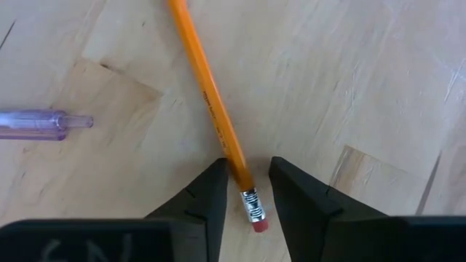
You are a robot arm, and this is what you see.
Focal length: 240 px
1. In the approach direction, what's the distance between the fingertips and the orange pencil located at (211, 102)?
6 millimetres
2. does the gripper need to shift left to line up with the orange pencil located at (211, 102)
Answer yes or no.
yes
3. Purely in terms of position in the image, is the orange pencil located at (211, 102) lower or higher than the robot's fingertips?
higher
